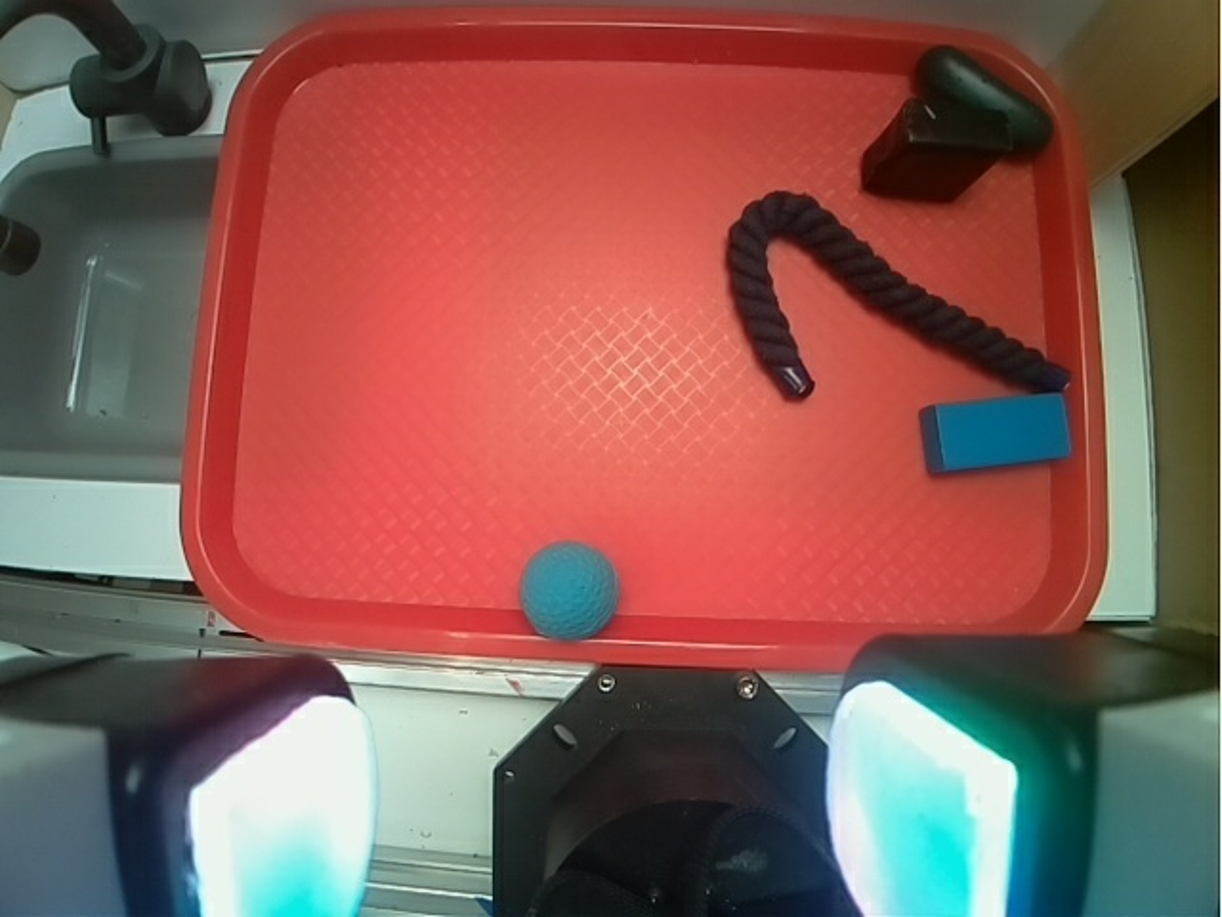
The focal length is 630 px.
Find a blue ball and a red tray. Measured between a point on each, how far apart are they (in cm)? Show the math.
Blue ball: pixel (569, 591), depth ≈ 25.0 cm
Red tray: pixel (212, 383), depth ≈ 27.3 cm
Offset in the image plane ≈ 18.1 cm
Depth offset = 27.3 - 25.0 = 2.3 cm
Total distance = √(offset in the image plane² + depth offset²) = √(18.1² + 2.3²) = 18.2 cm
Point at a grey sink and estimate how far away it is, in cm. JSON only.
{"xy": [96, 308], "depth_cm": 29.4}
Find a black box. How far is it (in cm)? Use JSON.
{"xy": [930, 151], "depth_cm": 25.2}
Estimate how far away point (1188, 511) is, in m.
0.26
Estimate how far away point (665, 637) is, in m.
0.26
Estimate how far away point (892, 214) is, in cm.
28.8
